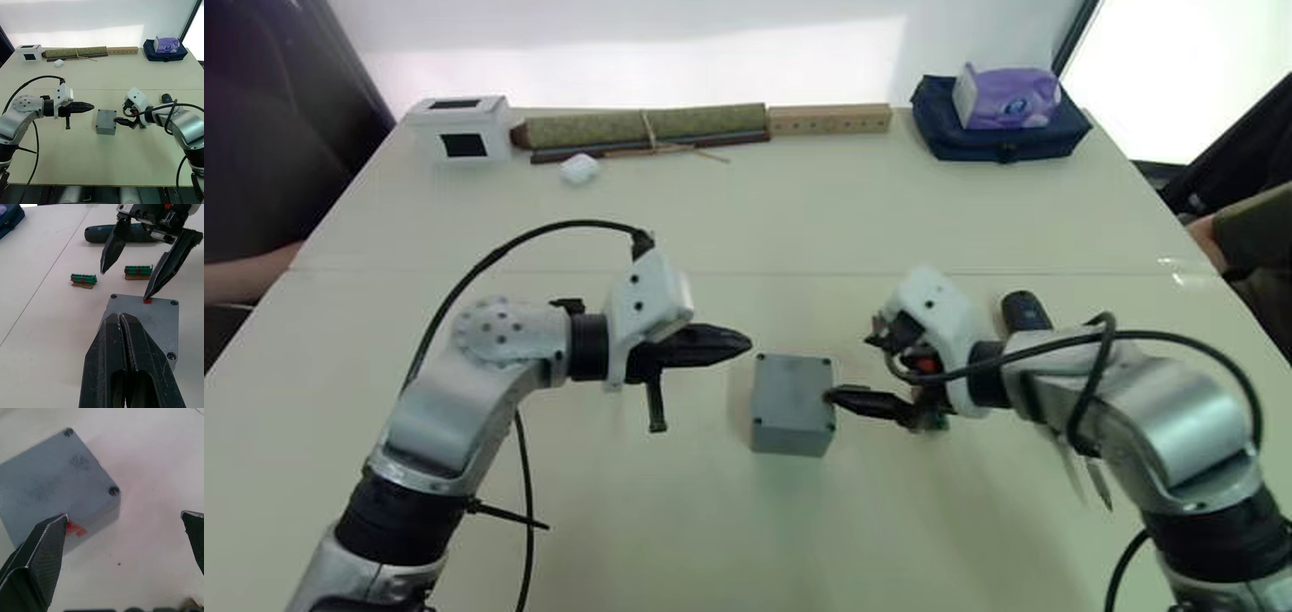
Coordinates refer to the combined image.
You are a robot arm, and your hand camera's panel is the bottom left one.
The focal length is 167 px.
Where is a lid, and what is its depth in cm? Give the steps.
Position in the image: (47, 495)
Opposite edges: (4, 524), (104, 469)
Size in pixels = sqrt((104 - 4)^2 + (524 - 469)^2) = 114 px
True size ≈ 7.6 cm
Distance = focal length * true size / size in pixels = 167 * 7.6 / 114 = 11.1 cm
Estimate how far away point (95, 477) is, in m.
0.120
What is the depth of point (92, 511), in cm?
11.0
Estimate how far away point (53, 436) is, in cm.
13.4
